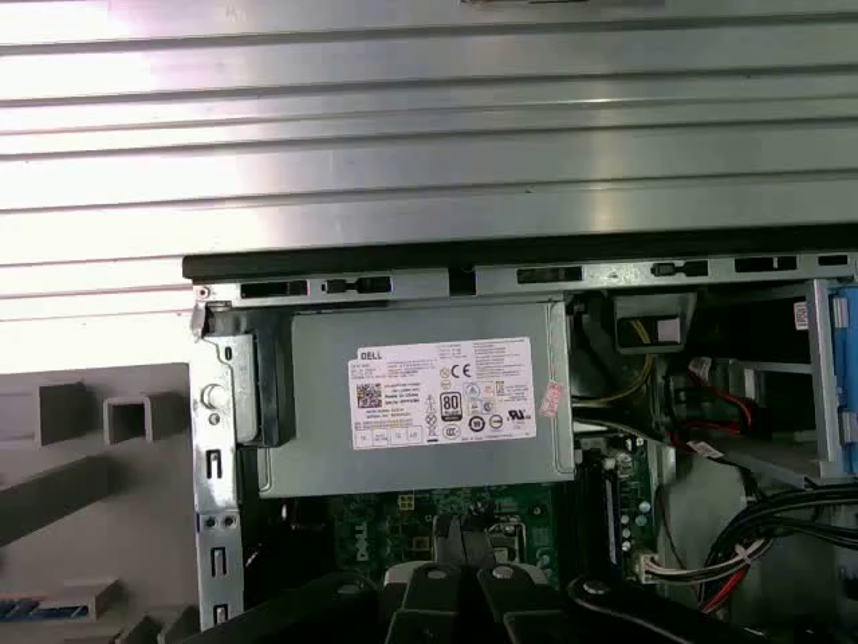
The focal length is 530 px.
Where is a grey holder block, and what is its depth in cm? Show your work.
Position in the image: (46, 415)
Edges: (42, 385), (47, 444)
Span in pixels = √((47 - 42)² + (444 - 385)²) = 59 px
Physical span ≈ 3.7 cm
Depth = focal length · physical span / span in pixels = 530 · 3.7 / 59 = 33.2 cm
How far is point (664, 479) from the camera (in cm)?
37.3
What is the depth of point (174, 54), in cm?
38.2
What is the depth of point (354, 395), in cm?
22.3
